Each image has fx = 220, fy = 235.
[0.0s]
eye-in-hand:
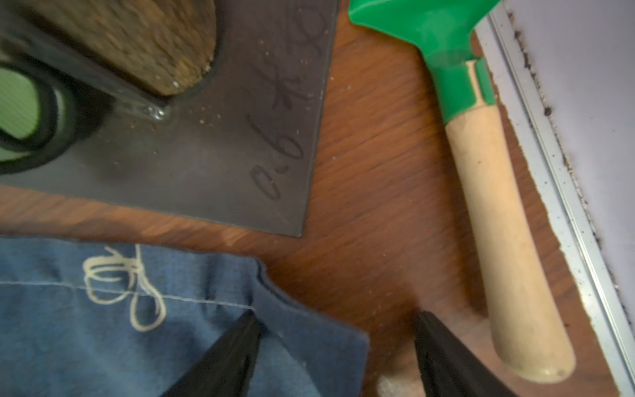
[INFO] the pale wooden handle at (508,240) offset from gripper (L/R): 2.5 inches right.
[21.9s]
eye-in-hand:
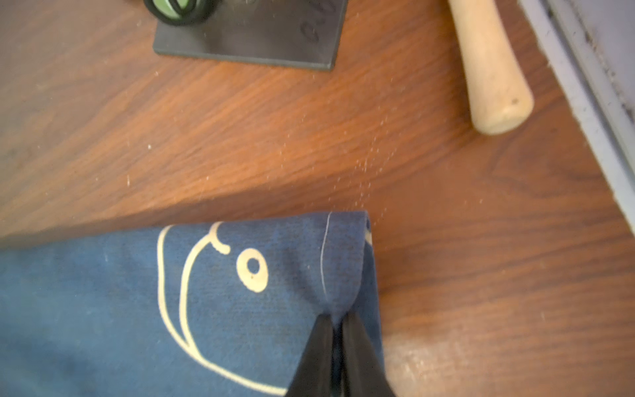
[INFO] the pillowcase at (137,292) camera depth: 5.4 inches.
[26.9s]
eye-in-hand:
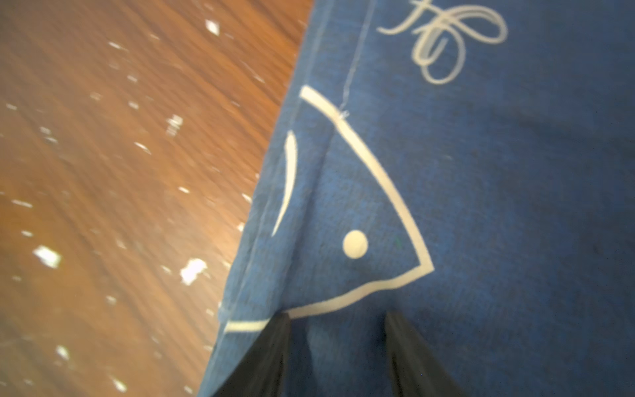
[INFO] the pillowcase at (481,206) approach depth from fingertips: 0.8 inches.
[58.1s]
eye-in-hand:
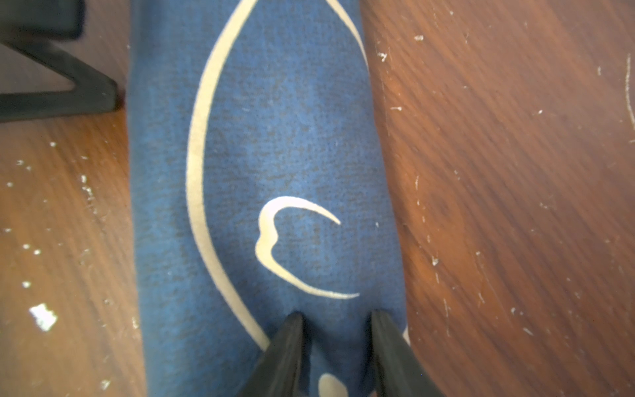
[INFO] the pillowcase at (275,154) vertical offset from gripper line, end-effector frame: 2.5 inches up.
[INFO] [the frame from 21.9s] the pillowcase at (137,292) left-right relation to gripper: Left.
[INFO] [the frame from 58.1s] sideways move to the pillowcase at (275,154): 1.0 inches left.
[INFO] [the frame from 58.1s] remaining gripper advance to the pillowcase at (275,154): 1.0 inches.
